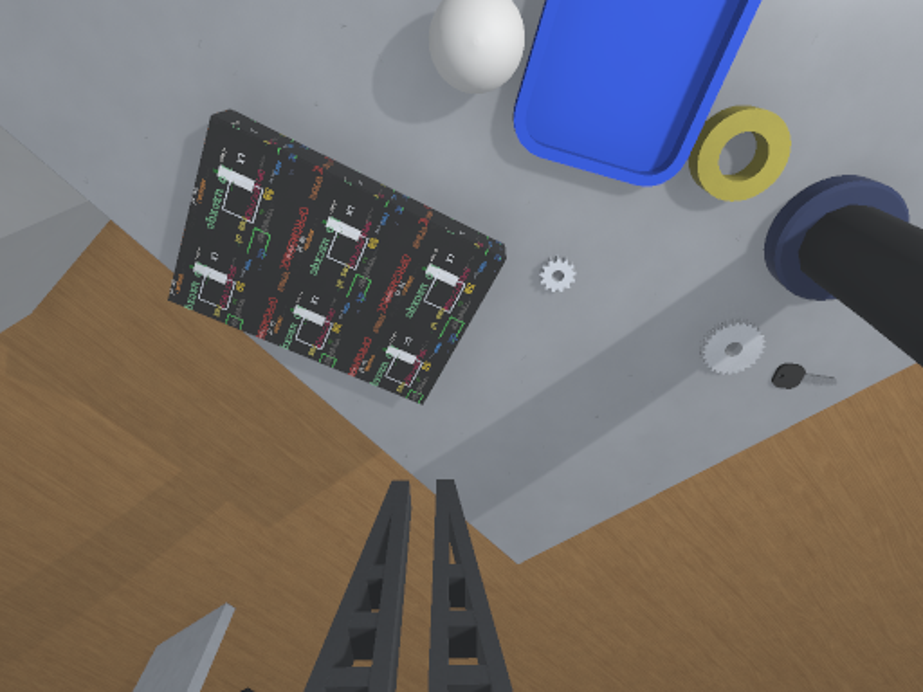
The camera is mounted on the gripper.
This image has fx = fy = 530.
sideways and up-down fingertip shift to the tray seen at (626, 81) = Right by 12.1 cm, up by 7.7 cm
the book horizontal side vs hand = Left
hand move to the roll of tape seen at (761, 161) = Right by 21.6 cm, up by 3.0 cm, forward by 27.0 cm
forward gap from the jaw tips along the tool axis to the key = 27.5 cm
estimated depth of the book = 38.7 cm
left or right from the jaws to the key = Right
the ball side-to-side offset from the fingertips = Right by 2.1 cm
